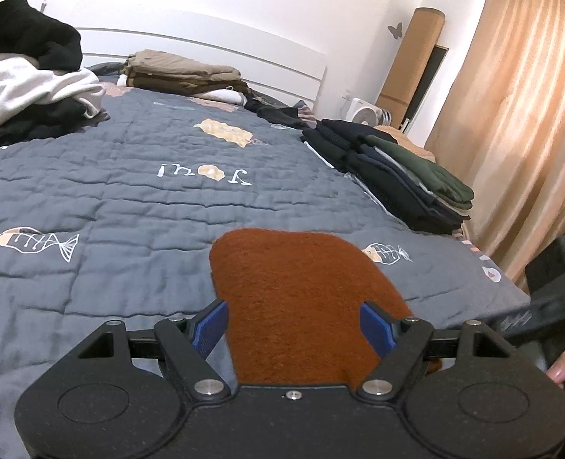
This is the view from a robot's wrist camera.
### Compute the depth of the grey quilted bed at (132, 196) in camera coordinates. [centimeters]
Looks like 39.6 cm.

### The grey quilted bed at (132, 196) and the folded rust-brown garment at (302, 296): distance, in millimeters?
309 mm

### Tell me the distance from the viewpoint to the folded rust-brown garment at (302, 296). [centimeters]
About 24.6 cm from the camera.

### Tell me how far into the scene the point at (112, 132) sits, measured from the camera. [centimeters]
Close to 58.8 cm.

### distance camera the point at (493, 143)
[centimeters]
It's about 121.9 cm away.

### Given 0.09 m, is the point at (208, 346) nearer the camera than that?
no

